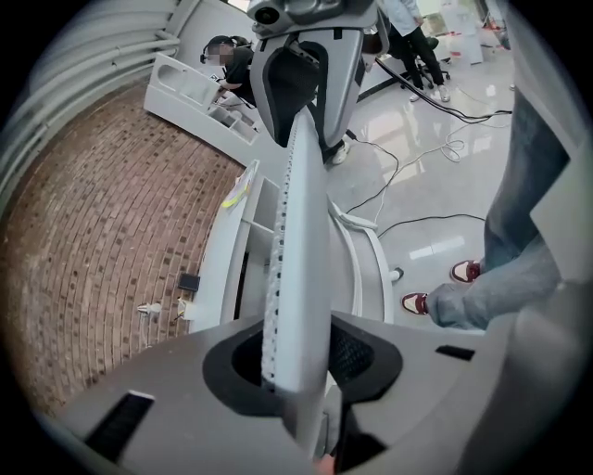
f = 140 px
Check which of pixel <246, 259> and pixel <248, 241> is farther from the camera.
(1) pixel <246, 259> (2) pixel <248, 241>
(1)
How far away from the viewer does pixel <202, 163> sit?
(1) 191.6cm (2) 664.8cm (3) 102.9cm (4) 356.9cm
(3)
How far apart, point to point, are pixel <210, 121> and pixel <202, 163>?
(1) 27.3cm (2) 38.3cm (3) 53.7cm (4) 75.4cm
(2)
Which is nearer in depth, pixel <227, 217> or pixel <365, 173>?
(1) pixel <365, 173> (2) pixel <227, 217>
(2)
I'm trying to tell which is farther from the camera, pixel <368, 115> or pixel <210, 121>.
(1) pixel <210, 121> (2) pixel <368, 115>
(2)
